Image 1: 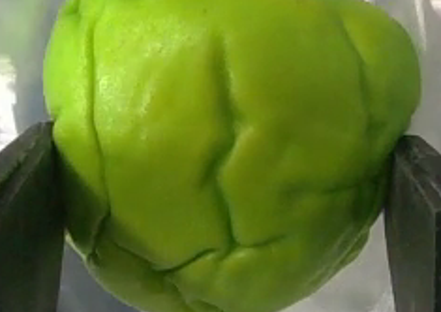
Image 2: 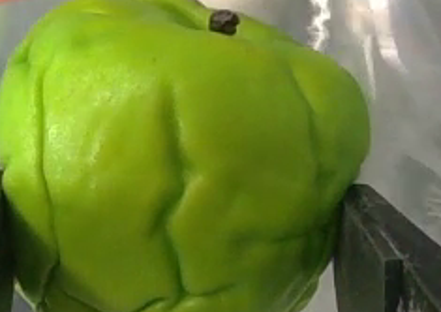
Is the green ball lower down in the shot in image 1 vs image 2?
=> no
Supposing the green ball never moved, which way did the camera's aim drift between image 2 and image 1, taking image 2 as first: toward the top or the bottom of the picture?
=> the bottom
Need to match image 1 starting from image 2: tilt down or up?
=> down
